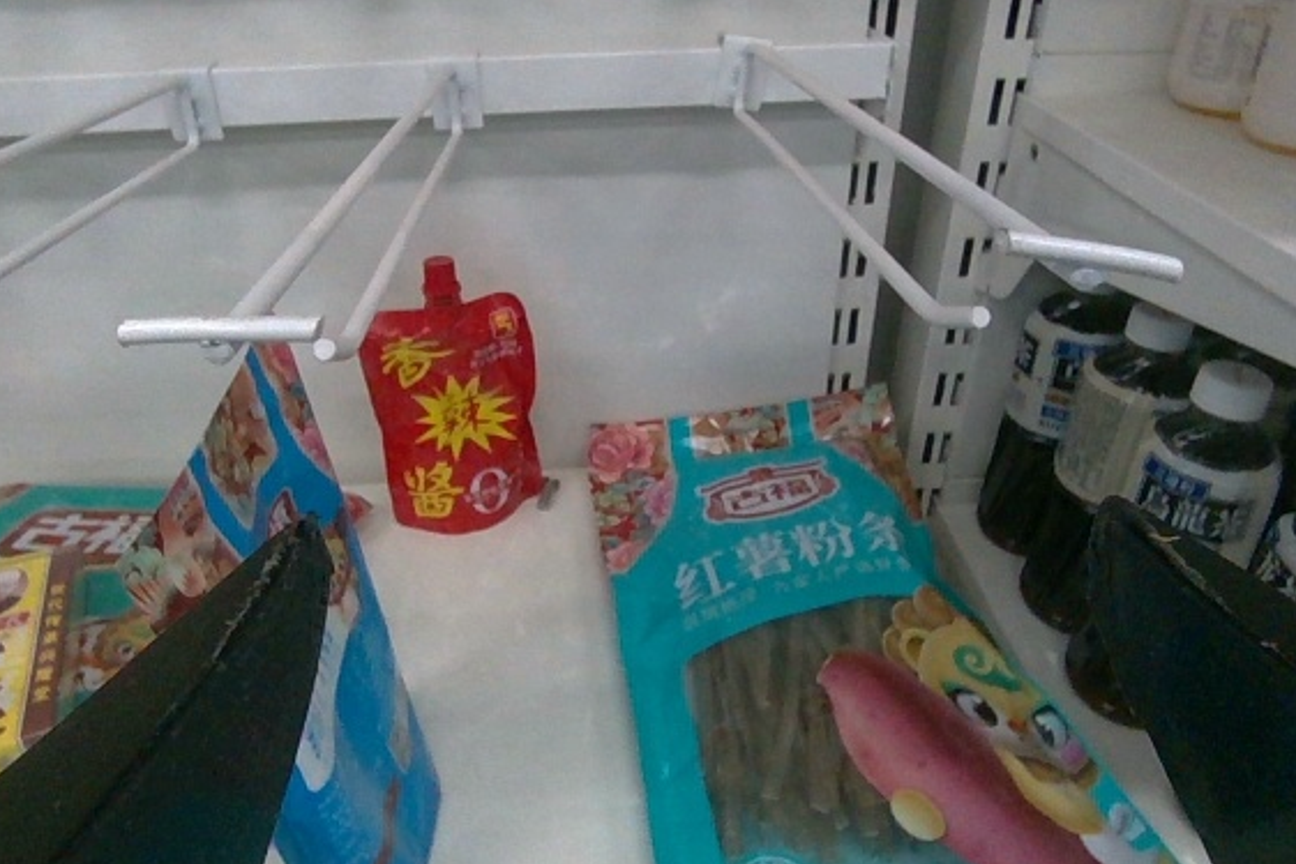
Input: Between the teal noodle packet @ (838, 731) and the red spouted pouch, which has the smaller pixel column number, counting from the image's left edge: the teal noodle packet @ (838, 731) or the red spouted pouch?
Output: the red spouted pouch
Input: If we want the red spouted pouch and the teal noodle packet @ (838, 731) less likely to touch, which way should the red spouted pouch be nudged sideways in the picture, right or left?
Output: left
